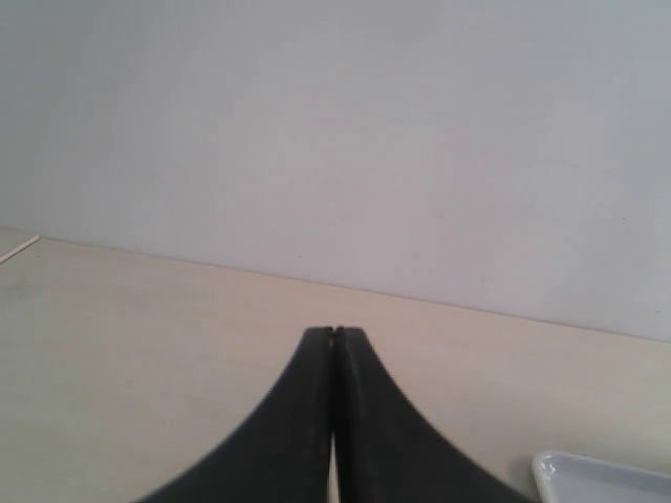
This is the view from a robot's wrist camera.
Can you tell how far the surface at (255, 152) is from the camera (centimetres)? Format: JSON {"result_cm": 65.3}
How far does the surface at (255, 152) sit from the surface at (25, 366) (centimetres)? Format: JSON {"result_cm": 33.8}
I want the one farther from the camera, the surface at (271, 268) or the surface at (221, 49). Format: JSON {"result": "surface at (271, 268)"}
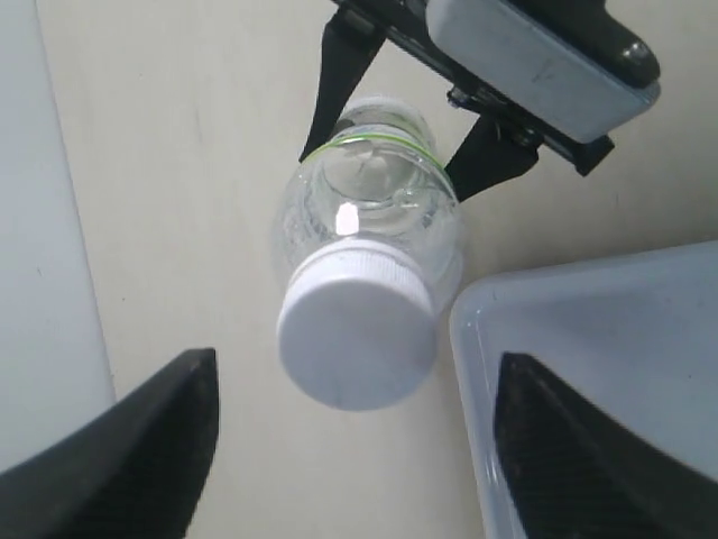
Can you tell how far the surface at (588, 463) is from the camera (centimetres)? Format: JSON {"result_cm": 7.9}
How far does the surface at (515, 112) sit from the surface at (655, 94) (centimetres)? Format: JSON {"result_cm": 7.4}
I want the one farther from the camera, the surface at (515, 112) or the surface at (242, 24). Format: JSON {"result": "surface at (242, 24)"}
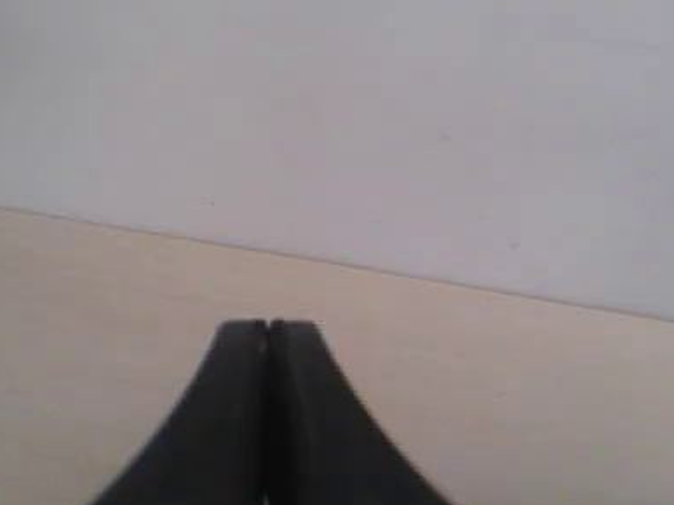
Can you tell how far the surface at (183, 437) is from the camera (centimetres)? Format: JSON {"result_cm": 8.6}
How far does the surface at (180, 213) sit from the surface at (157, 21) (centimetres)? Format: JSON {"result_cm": 16.2}
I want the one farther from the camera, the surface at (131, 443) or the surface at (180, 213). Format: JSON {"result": "surface at (180, 213)"}
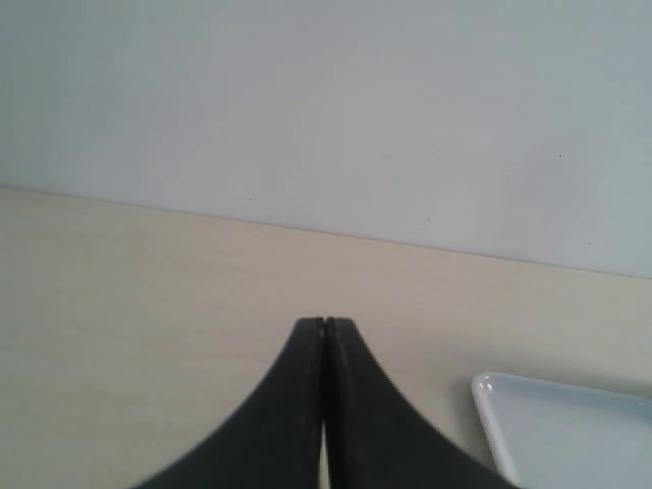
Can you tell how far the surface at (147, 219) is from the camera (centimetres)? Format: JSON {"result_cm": 66.0}
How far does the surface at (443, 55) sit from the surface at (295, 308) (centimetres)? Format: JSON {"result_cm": 35.1}
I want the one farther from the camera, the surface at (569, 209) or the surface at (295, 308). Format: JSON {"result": "surface at (569, 209)"}
